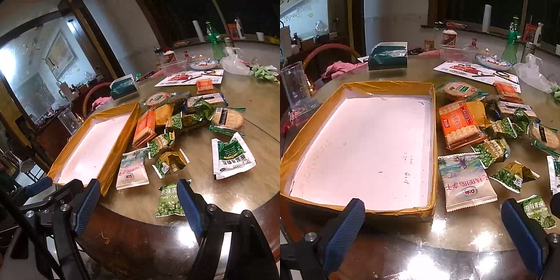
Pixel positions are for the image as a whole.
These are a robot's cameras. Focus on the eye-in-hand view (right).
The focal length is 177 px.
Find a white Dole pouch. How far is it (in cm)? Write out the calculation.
Pixel: (466, 182)
Opposite edges: (443, 184), (487, 176)
Span in pixels = sqrt((487 - 443)^2 + (184 - 176)^2) = 45 px
Actual span ≈ 6.0 cm
Depth = focal length * actual span / span in pixels = 177 * 6.0 / 45 = 23.6 cm
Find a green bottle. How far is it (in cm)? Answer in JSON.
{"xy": [510, 46], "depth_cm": 77.5}
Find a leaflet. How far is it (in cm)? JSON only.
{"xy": [477, 72], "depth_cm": 60.7}
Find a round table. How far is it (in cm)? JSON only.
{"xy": [463, 247], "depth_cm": 20.4}
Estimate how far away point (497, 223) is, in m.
0.231
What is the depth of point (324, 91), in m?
0.472
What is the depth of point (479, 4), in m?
1.200
